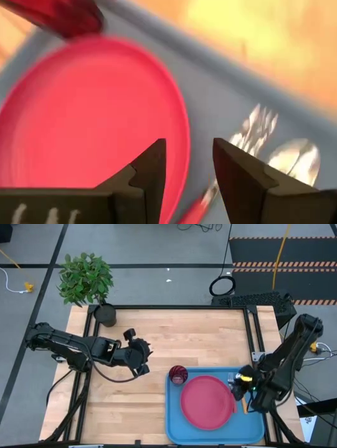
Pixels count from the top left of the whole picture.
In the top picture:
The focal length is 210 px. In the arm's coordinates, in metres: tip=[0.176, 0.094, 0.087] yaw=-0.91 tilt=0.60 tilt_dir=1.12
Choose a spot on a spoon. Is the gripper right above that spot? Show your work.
Spoon: at (295, 159)
Where the gripper would land: (205, 146)
Gap right in the image: about 0.073 m
Gap up in the image: about -0.011 m
Image right, in the arm's axes = (cos(yaw), sin(yaw)) = (cos(-0.91), sin(-0.91)) = (0.614, -0.790)
Image up, in the arm's axes = (-sin(yaw), cos(yaw)) = (0.790, 0.614)
Move = gap right * image right + gap up * image up = 0.073 * (0.614, -0.790) + (-0.011) * (0.790, 0.614) = (0.036, -0.064) m
Goal = tip + move = (0.176, 0.094) + (0.036, -0.064) = (0.212, 0.030) m
Length of the move = sqrt(0.036^2 + (-0.064)^2) = 0.073 m
Lined up (within 0.02 m)? 0.073 >= 0.02, so no
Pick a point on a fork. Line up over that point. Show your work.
Fork: at (256, 130)
Where the gripper would land: (205, 146)
Gap right in the image: about 0.045 m
Gap up in the image: about 0.013 m
Image right, in the arm's axes = (cos(yaw), sin(yaw)) = (cos(-0.91), sin(-0.91)) = (0.614, -0.790)
Image up, in the arm's axes = (-sin(yaw), cos(yaw)) = (0.790, 0.614)
Move = gap right * image right + gap up * image up = 0.045 * (0.614, -0.790) + 0.013 * (0.790, 0.614) = (0.038, -0.028) m
Goal = tip + move = (0.176, 0.094) + (0.038, -0.028) = (0.214, 0.066) m
Length of the move = sqrt(0.038^2 + (-0.028)^2) = 0.047 m
Already lined up (within 0.02 m)? 0.047 >= 0.02, so no
